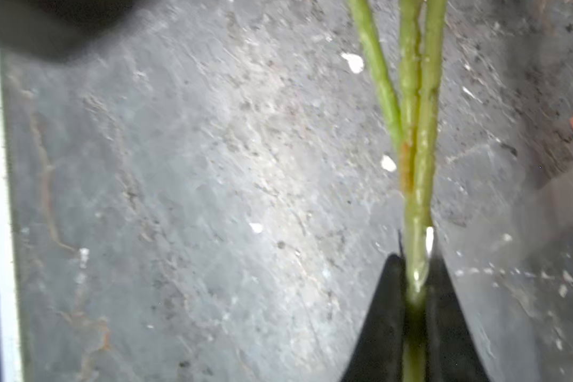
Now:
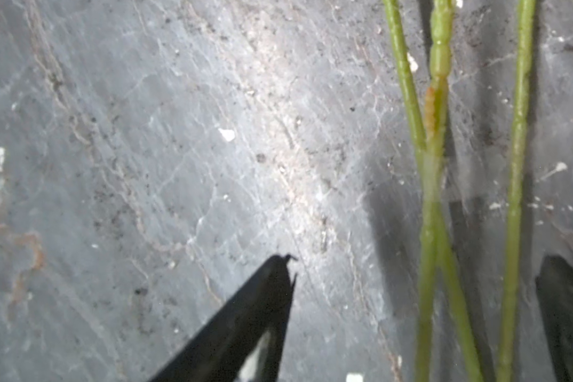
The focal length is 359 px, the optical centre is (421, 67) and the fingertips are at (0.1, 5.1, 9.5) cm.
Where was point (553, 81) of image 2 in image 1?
[495, 172]
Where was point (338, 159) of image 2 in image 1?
[339, 242]
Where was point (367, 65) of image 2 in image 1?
[359, 168]
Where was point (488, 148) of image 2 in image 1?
[452, 226]
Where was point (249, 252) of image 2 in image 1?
[271, 324]
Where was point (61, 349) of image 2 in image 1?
out of view
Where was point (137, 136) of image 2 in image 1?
[189, 233]
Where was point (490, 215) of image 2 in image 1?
[457, 281]
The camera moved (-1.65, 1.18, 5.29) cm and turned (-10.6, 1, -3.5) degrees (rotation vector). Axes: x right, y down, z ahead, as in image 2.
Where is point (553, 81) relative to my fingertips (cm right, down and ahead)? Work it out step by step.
Match in image 1: (495, 172)
Lens distortion: small
Corrected for the turn = (495, 172) rotated by (10.6, -1, 3.5) degrees = (482, 107)
Parallax in x = 482 - 553 = -71 px
Pixels from centre = 482 - 421 = 61 px
Depth = (focal length * move right - pixels from centre * move ahead) / parallax = (359 * (-1.65) - 61 * 5.29) / (-71) = (-592.35 - 322.69) / (-71) = -915.04 / (-71) = 12.9 cm
Right of the camera = (x - centre x) * depth / focal length = (553 - 421) * 12.9 / 359 = 4.7 cm
Down from the camera = (y - centre y) * depth / focal length = (81 - 67) * 12.9 / 359 = 0.5 cm
From the fingertips = (right, down, depth) - fingertips = (4.7, 0.5, 12.9) - (0.1, 5.1, 9.5) = (4.6, -4.6, 3.4) cm
Would the fingertips close on that exact spot? no
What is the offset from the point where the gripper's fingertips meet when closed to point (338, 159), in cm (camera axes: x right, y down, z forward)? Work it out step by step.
Match in image 1: (339, 242)
Lens distortion: small
Corrected for the turn = (339, 242) rotated by (10.6, -1, 3.5) degrees = (330, 161)
Parallax in x = 330 - 338 = -8 px, too small to triangulate
Estimated depth: about 13.1 cm
Right of the camera: about -3.0 cm
Down from the camera: about 3.1 cm
From the fingertips = (right, down, depth) - fingertips = (-3.0, 3.1, 13.1) - (0.1, 5.1, 9.5) = (-3.1, -2.0, 3.6) cm
Would the fingertips close on that exact spot? no
